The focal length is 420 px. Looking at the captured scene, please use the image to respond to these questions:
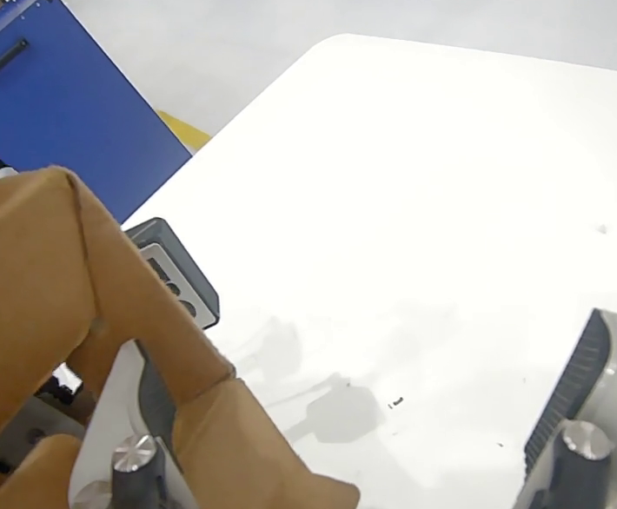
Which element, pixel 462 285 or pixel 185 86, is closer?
pixel 462 285

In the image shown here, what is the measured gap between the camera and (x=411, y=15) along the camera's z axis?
2.143 metres

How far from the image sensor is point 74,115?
4.250ft

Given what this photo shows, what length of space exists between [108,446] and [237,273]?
371 millimetres

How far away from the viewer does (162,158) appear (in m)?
1.505

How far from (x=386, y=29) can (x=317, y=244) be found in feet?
6.753

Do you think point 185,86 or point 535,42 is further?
point 185,86

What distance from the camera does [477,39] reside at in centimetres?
178.2

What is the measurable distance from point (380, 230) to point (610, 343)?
331 millimetres

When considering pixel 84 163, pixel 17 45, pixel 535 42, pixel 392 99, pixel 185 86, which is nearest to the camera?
pixel 392 99

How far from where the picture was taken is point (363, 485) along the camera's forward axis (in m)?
0.268

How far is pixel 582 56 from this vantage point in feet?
4.795

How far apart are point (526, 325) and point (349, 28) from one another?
2.372 meters

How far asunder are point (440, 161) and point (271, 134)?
25.4 centimetres

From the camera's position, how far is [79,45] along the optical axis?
1245 millimetres

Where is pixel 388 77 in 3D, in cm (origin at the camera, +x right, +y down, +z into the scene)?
(11.0, -22.6, 56.3)

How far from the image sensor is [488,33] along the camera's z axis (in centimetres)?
177.9

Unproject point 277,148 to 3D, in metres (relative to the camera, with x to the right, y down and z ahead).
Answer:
(-0.031, -0.137, 0.570)

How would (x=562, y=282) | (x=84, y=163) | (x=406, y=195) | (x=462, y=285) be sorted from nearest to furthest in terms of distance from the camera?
(x=562, y=282) → (x=462, y=285) → (x=406, y=195) → (x=84, y=163)

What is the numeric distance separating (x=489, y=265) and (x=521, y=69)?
0.261 meters

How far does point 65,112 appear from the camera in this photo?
1283 millimetres

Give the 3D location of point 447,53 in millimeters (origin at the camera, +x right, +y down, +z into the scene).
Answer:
(179, -249, 539)

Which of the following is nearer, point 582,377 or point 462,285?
point 582,377
